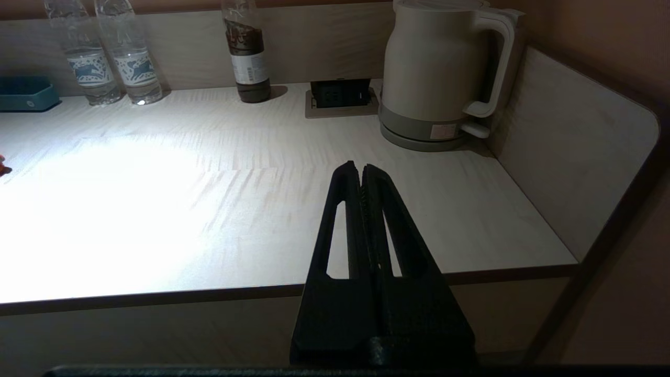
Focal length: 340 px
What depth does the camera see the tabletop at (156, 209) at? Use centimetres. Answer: 41.7 centimetres
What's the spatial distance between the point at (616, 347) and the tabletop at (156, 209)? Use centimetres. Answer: 51.0 centimetres
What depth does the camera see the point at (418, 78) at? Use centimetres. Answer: 44.2 centimetres
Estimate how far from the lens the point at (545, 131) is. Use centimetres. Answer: 36.8 centimetres
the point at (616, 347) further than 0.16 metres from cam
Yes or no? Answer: Yes
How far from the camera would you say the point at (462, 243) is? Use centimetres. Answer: 36.2 centimetres
